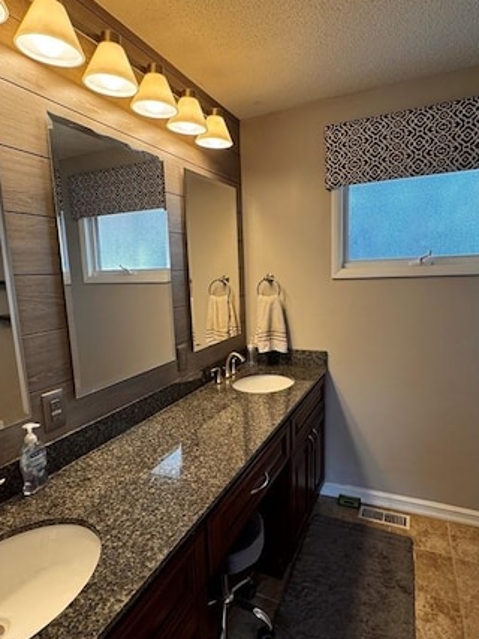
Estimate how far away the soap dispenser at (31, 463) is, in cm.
110.4
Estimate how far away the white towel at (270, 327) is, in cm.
238.3
